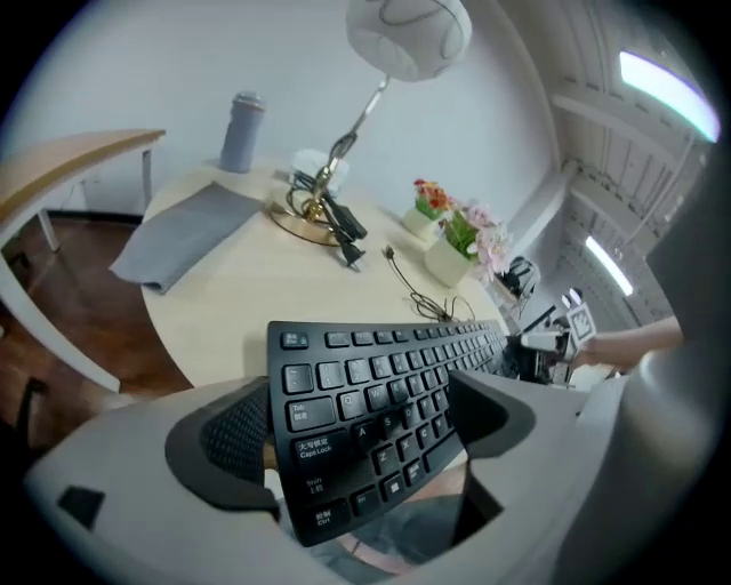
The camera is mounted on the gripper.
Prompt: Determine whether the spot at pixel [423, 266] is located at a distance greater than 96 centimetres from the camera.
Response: no

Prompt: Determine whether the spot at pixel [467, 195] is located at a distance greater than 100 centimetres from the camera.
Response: yes

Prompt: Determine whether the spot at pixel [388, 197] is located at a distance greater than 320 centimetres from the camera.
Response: no

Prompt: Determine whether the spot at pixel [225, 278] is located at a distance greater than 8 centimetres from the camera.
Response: yes

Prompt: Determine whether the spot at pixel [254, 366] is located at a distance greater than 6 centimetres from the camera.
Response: yes

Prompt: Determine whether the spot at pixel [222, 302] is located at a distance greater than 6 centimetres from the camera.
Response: yes

